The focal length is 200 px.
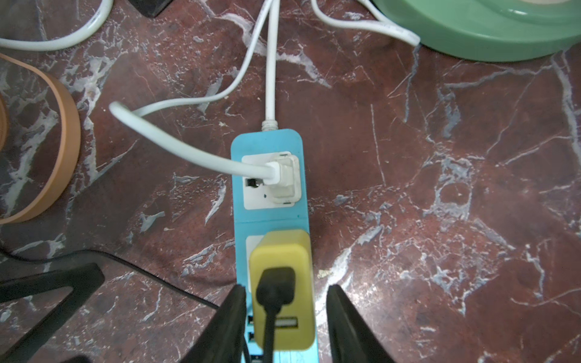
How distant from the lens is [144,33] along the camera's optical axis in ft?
0.616

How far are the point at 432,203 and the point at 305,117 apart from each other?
0.373ft

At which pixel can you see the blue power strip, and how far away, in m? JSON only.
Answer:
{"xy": [269, 217], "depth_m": 0.132}

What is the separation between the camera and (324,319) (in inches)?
6.02

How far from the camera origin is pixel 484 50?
0.469 ft

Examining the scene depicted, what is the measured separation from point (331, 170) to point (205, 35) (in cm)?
15.6

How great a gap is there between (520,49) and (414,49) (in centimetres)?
6.4

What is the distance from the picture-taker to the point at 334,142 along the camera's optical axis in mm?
162

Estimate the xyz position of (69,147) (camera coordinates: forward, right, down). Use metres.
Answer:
(0.177, -0.189, -0.026)

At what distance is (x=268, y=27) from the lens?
16.0 centimetres

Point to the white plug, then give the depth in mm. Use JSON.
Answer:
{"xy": [283, 179], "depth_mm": 112}

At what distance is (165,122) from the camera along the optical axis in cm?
17.9

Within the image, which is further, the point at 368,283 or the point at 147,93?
the point at 147,93

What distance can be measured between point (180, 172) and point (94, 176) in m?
0.083

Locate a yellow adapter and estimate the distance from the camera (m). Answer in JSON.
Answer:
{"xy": [301, 259], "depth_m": 0.084}

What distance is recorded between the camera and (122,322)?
170mm

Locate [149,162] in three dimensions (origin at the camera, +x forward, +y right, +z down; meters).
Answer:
(0.178, -0.120, -0.014)

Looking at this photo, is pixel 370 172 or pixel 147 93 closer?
pixel 370 172

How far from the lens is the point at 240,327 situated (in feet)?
0.270
